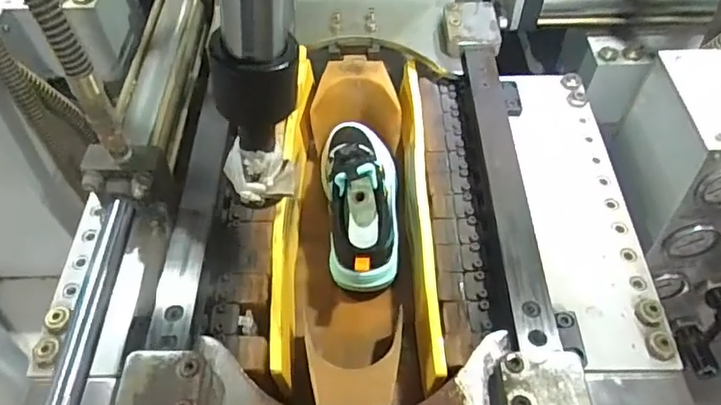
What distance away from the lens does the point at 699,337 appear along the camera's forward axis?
0.66 metres

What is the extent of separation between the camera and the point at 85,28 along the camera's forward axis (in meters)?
0.64

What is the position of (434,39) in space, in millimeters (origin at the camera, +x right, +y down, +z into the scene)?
(91, -202, 678)

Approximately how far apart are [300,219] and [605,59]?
432mm

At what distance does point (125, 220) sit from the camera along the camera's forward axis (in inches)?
18.96

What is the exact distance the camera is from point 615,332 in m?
0.48

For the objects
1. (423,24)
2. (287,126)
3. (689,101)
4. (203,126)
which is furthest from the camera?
(423,24)

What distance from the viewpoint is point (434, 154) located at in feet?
1.99

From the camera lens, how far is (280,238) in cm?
54.1

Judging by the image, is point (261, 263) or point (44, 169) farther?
point (44, 169)

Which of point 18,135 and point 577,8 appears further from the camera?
point 577,8

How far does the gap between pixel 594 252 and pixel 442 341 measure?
179 millimetres

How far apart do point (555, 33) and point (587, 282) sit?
18.39 inches

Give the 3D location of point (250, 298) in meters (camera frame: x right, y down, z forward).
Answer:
(-0.100, 0.088, 0.500)

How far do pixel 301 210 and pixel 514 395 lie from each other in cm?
33.9

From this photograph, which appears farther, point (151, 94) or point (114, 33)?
point (114, 33)

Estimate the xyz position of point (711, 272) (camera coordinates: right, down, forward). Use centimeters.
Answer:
(39.3, 7.8, 61.2)

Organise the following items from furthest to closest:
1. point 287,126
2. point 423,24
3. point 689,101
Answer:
1. point 423,24
2. point 287,126
3. point 689,101

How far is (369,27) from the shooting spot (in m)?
0.69

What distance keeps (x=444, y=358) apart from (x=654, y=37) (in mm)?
574

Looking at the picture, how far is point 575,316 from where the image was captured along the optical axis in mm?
478

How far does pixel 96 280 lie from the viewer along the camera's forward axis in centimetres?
44.6

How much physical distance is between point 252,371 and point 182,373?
0.07m
